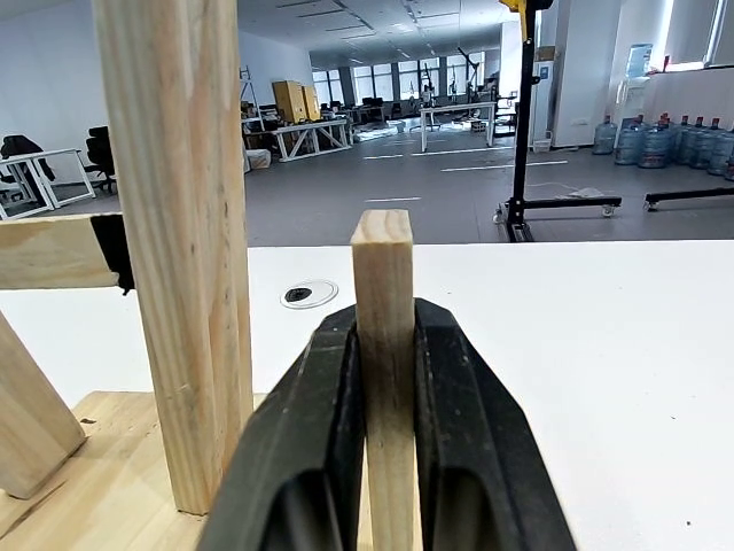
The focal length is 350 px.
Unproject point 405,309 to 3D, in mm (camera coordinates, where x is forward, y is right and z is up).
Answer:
(73, 5, -4)

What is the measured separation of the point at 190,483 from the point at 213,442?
21 mm

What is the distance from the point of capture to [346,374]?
0.215 ft

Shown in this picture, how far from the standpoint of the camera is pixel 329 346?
0.236 ft

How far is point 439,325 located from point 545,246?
1.117 ft

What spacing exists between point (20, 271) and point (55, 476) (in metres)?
0.10

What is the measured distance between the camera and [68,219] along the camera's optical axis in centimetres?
11.1

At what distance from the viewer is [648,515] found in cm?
14.8

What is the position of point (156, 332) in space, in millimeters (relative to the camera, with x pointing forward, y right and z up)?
(108, -70, -12)

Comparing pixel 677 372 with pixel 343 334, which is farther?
pixel 677 372

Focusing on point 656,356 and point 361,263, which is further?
point 656,356

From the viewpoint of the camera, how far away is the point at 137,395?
20.6cm

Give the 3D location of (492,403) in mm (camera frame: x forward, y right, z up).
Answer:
(60, 19, -19)

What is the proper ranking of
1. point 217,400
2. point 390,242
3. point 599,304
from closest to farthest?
point 390,242, point 217,400, point 599,304

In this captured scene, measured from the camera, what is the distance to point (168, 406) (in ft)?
0.39

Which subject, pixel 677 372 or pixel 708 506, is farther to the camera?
pixel 677 372

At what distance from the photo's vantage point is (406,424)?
83 millimetres

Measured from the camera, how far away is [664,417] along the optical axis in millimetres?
188

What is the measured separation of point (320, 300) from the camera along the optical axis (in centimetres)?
32.6

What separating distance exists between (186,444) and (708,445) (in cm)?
23.9

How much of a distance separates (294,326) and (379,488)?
212 mm

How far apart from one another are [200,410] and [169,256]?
56 millimetres

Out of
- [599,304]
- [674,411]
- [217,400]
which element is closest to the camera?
[217,400]
